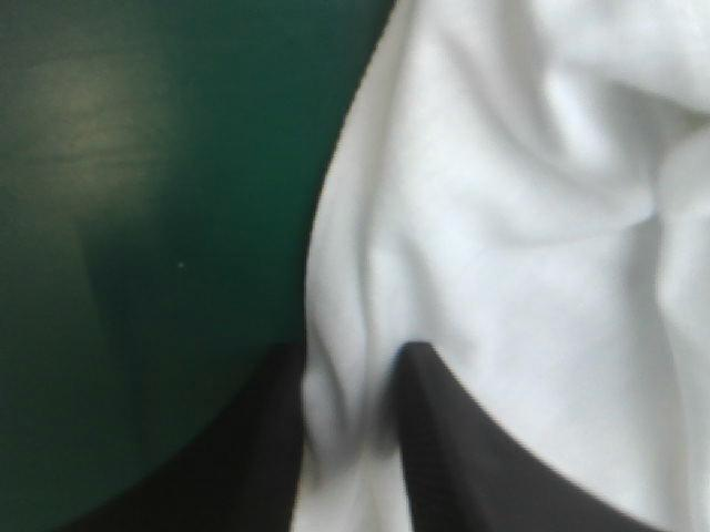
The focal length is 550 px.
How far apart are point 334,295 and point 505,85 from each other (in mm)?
50

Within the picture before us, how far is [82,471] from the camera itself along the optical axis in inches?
4.90

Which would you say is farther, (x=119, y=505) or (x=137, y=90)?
(x=137, y=90)

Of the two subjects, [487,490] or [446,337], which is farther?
[446,337]

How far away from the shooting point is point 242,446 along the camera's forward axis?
7.8 centimetres

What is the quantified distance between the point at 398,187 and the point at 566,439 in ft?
0.24

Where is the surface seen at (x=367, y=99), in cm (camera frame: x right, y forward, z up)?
(0.3, 9.8, 2.5)

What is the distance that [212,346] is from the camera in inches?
4.46

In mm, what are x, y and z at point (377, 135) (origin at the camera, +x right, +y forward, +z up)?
(5, 100, 19)

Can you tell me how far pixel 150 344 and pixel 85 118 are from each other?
4.6 centimetres

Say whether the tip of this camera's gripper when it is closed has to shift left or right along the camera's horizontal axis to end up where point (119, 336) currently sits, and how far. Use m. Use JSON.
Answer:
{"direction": "left", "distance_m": 0.048}

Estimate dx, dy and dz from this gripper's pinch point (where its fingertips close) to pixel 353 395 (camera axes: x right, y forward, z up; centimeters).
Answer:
(-0.1, -0.6, -0.1)

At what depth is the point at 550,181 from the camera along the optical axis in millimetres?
105

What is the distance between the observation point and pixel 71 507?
131mm

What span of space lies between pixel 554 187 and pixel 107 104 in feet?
0.27

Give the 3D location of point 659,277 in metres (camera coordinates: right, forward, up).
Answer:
(0.063, 0.113, -0.008)

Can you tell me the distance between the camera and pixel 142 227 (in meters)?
0.10

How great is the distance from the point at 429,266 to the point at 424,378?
0.02 meters

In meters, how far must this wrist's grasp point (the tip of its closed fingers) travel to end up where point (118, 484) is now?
0.06

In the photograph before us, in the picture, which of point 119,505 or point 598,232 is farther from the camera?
point 598,232

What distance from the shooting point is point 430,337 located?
114mm

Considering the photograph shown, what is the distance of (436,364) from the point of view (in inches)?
4.13

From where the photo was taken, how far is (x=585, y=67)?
3.83 inches
